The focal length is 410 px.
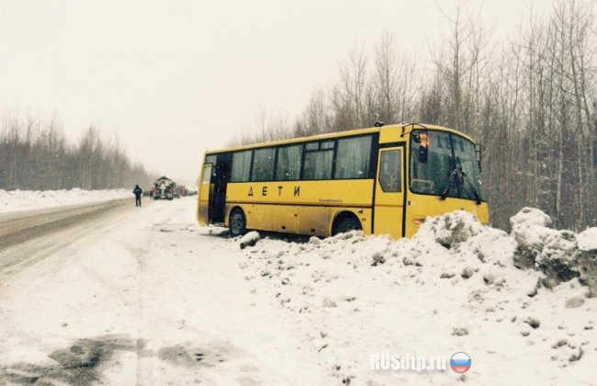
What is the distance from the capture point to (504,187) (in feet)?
77.9

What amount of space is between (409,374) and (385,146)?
275 inches

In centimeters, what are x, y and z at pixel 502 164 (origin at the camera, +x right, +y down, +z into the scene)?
(1265, -173, 2559)

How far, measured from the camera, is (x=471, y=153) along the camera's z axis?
10398 mm

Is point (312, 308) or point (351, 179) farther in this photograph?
point (351, 179)

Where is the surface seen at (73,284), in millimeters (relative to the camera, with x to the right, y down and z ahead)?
(-3924, 1597, 7227)

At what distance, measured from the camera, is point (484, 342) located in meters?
4.26

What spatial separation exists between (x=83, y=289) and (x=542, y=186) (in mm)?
27287

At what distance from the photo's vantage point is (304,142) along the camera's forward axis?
12.8 m

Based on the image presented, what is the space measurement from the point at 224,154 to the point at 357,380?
1321 centimetres

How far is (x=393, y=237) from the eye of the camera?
9.38 m

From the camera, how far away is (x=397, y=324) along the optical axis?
5.06 meters

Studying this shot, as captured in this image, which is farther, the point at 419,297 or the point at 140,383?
the point at 419,297

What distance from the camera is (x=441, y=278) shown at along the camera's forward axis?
247 inches

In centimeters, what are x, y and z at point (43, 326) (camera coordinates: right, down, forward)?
(-310, 162, 502)

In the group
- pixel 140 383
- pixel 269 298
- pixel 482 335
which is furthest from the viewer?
pixel 269 298

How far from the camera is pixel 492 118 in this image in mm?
26156

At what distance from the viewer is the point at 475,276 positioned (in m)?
5.86

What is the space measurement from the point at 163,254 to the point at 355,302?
670 cm

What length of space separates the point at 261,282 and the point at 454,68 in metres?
16.1

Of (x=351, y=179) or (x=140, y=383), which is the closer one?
(x=140, y=383)

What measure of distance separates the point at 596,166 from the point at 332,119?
19157 mm

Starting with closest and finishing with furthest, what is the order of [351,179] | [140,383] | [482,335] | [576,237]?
[140,383] < [482,335] < [576,237] < [351,179]
